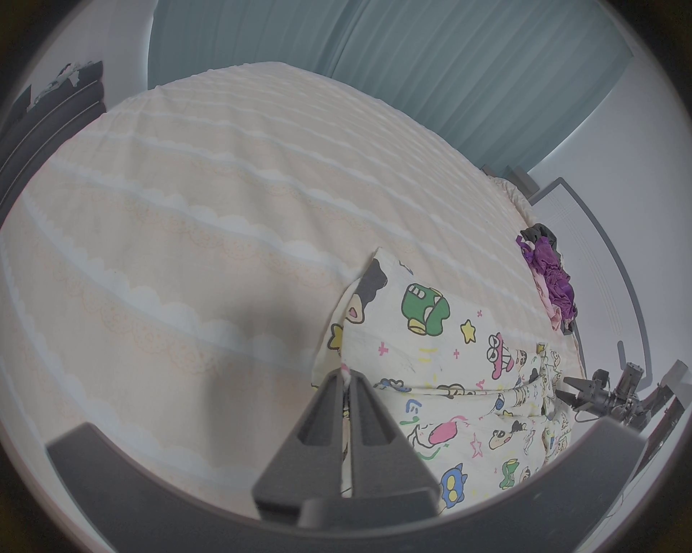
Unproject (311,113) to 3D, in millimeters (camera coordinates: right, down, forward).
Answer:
(-66, -325, 295)

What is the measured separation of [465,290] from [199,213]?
0.962 ft

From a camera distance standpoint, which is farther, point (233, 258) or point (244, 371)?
point (233, 258)

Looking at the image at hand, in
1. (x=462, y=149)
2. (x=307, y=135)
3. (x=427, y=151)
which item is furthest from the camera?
(x=462, y=149)

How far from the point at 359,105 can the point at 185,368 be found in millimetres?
735

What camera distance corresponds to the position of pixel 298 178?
0.18 meters

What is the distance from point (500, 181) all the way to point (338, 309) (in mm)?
1511

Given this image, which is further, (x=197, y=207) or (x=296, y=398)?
(x=197, y=207)

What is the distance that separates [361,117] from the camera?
396 mm

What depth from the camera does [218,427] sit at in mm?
71

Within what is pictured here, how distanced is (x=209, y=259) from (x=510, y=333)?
382 millimetres

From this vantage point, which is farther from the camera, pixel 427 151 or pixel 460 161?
pixel 460 161

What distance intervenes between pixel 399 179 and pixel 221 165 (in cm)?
25.3

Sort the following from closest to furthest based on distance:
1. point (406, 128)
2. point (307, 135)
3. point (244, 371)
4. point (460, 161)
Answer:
point (244, 371) < point (307, 135) < point (406, 128) < point (460, 161)

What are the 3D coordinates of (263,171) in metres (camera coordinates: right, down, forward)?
(-0.083, -0.107, 0.166)

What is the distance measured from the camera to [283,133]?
217 millimetres

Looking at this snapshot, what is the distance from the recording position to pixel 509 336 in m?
0.22

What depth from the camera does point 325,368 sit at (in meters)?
0.11

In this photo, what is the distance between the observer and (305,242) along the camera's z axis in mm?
147

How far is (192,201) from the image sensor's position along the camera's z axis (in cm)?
12.1

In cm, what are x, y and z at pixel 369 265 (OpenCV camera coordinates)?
(2.1, -1.0, 16.1)

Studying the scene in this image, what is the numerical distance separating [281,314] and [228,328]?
3.4 cm

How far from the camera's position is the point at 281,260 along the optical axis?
0.13m
